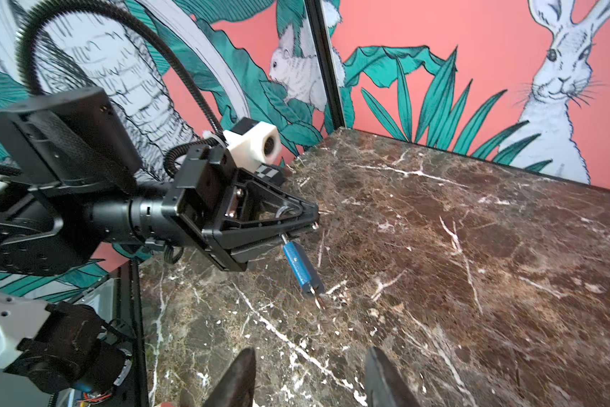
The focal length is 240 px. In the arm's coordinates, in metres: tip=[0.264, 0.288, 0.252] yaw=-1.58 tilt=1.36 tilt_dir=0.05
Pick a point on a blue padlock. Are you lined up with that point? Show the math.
Blue padlock: pixel (301, 269)
Going straight down, the gripper lands: below the image
Gap right in the image ≈ -0.014 m
Gap up in the image ≈ 0.075 m
Image right, in the arm's axes = (cos(yaw), sin(yaw)) = (cos(-1.58), sin(-1.58)) = (-0.009, -1.000)
Image up, in the arm's axes = (-sin(yaw), cos(yaw)) = (1.000, -0.009)
Move = gap right × image right + gap up × image up = -0.014 × (-0.009, -1.000) + 0.075 × (1.000, -0.009) = (0.075, 0.013) m
Target = tip + move = (0.264, 0.288) + (0.075, 0.013) = (0.339, 0.301) m
Distance to move = √(0.075² + 0.013²) = 0.076 m
Lined up (within 0.02 m)? 0.076 ≥ 0.02, so no
